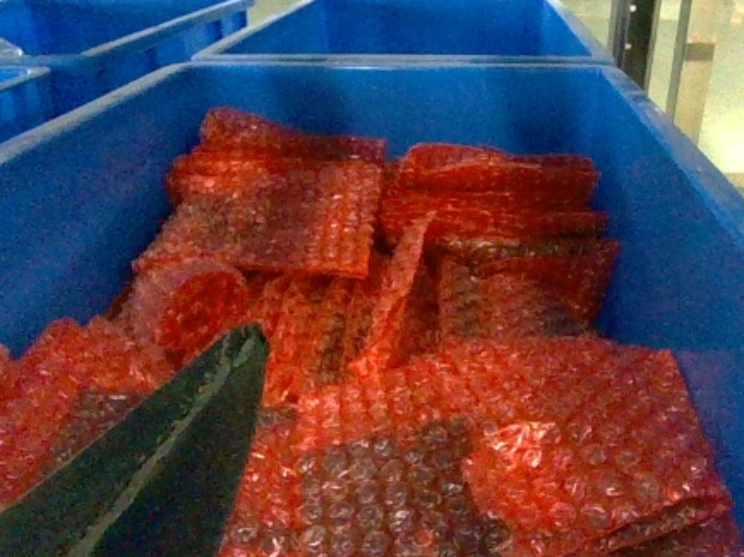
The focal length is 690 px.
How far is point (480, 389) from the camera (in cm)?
27.9
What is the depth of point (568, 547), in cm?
21.6
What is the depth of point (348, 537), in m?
0.223
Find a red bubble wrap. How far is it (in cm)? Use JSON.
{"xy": [304, 221], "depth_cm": 42.8}
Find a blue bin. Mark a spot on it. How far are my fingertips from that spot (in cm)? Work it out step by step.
Where the fingertips would meet: at (538, 353), depth ~ 10.1 cm
Blue bin: at (366, 28), depth ~ 99.7 cm
Ahead = object depth - fingertip depth = 99.7 - 10.1 = 89.6 cm
Right of the fingertips ~ -16.9 cm
Down from the fingertips ~ -26.9 cm
Straight-line distance = sqrt(ahead**2 + right**2 + down**2) = sqrt(89.6**2 + (-16.9)**2 + (-26.9)**2) = 95.1 cm
